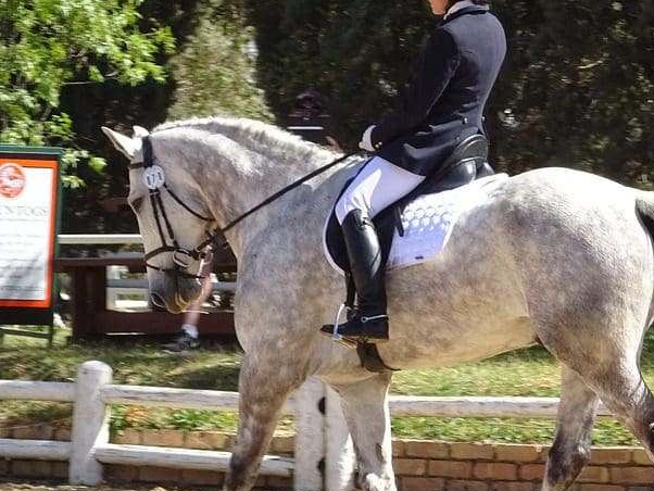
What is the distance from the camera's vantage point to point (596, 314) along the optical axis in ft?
40.9

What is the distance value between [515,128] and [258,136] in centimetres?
3176

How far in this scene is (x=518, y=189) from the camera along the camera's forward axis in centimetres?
1291

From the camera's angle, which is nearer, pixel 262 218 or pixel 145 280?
pixel 262 218

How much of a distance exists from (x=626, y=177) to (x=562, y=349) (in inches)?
1308

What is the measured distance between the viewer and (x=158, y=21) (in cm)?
5545

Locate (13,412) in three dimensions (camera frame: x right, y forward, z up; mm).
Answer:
(-2000, 21449, -1065)

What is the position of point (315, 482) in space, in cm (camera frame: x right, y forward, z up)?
(-6, 1900, -134)

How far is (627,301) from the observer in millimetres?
12524

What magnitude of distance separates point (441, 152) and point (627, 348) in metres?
1.11

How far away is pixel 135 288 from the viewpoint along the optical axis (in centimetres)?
3497

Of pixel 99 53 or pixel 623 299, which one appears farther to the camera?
pixel 99 53

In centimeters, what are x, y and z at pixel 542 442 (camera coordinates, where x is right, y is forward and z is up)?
(122, 1892, -111)

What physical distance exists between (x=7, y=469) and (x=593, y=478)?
167 inches

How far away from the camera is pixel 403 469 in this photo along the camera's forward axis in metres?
19.0

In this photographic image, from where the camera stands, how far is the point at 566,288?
12498 mm

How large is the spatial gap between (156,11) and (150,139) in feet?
135

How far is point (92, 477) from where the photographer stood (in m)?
19.9

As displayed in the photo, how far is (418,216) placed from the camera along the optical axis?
13.0 metres

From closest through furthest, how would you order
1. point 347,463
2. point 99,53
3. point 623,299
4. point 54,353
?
point 623,299
point 347,463
point 54,353
point 99,53

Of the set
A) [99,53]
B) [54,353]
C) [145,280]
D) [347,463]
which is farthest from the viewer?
[99,53]

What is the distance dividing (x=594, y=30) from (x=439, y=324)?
3239 centimetres

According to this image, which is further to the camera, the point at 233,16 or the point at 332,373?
the point at 233,16
